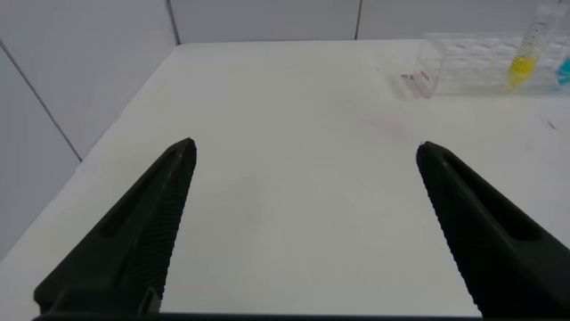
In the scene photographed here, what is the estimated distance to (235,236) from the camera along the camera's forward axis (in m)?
0.271

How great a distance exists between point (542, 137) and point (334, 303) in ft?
1.162

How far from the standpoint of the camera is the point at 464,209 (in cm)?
8.5

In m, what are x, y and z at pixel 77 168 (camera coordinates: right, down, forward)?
(-0.245, 0.012, 0.345)

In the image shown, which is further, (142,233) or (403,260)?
(403,260)

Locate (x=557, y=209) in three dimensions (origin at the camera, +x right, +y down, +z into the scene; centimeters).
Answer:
(27.8, 4.9, 28.4)

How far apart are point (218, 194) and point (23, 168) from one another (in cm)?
18.9

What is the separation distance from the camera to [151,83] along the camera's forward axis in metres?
0.498

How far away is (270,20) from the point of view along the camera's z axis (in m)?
0.597

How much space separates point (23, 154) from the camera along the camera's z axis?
277mm

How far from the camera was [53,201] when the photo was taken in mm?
310

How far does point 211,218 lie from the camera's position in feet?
0.939

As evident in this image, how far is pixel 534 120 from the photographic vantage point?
1.285 feet

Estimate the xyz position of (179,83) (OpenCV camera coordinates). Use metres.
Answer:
(-0.172, -0.131, 0.493)

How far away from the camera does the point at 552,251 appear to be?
68 mm

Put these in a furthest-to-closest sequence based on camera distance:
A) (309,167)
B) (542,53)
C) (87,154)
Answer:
(542,53), (87,154), (309,167)

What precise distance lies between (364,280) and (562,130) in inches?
14.08

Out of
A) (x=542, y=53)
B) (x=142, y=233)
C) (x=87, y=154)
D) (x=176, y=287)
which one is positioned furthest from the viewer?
(x=542, y=53)

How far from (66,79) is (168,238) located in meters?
0.336

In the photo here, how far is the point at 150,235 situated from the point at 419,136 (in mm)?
368

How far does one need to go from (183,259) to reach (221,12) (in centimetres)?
51.1

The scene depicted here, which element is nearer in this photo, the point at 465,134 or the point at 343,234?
the point at 343,234

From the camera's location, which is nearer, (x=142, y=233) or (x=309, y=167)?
(x=142, y=233)
